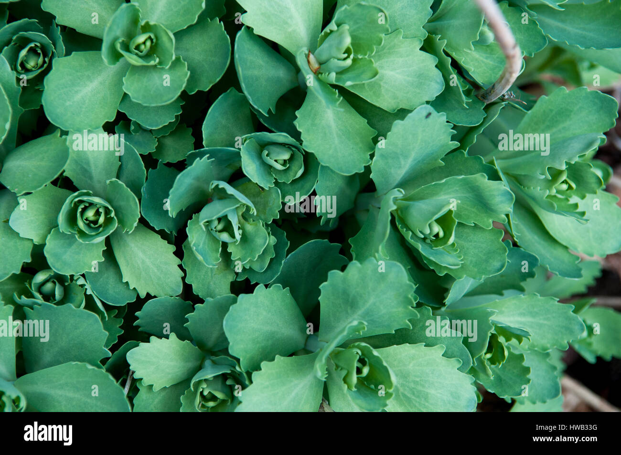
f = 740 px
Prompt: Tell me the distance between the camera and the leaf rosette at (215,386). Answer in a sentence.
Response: It's 28.1 cm away.

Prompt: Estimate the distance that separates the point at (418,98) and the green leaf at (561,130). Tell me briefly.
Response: Straight line: 6.8 cm.

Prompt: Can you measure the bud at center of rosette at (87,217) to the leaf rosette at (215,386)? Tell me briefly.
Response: Around 8.0 cm.

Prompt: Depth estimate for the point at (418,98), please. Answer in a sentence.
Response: I'd estimate 28.7 cm.

